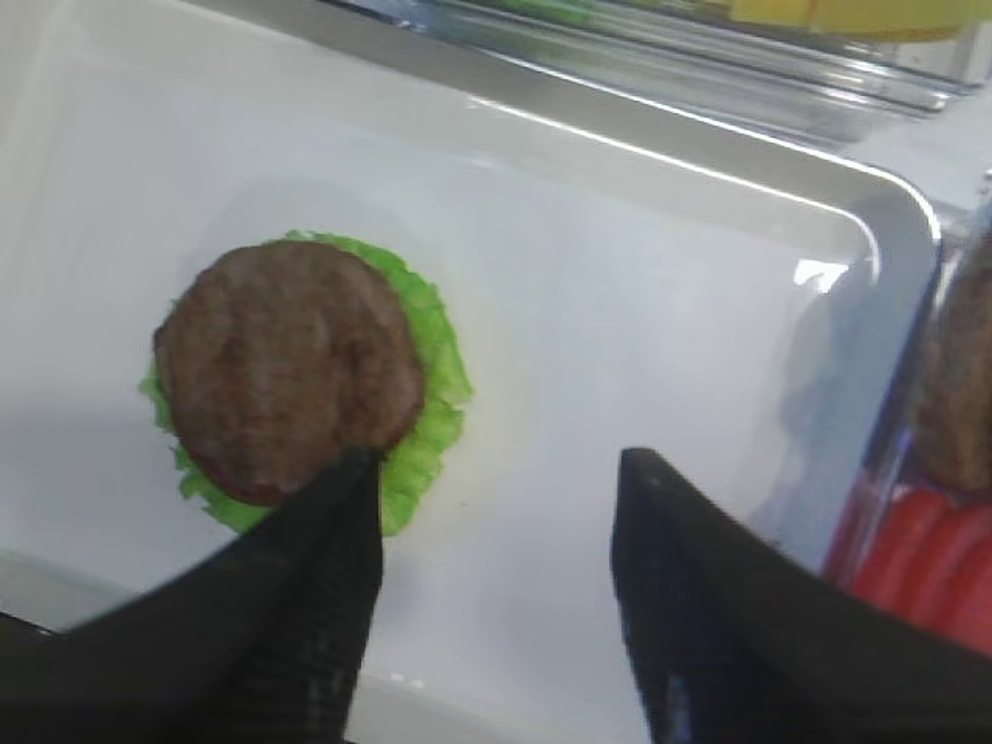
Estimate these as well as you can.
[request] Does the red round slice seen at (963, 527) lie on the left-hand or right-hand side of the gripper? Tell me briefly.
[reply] right
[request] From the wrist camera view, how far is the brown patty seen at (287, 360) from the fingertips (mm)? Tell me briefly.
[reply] My estimate: 161 millimetres.
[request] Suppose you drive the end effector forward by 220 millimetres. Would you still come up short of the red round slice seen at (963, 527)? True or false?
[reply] False.
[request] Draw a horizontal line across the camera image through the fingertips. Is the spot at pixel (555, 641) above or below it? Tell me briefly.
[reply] In the camera image, the spot at pixel (555, 641) is below the fingertips.
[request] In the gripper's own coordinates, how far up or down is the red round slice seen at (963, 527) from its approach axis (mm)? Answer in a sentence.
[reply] You'd move 71 millimetres down.
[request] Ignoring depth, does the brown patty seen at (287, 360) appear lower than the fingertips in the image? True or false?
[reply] False.
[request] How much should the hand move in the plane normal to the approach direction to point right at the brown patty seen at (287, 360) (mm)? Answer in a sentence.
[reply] Shift 72 millimetres left and 25 millimetres down.
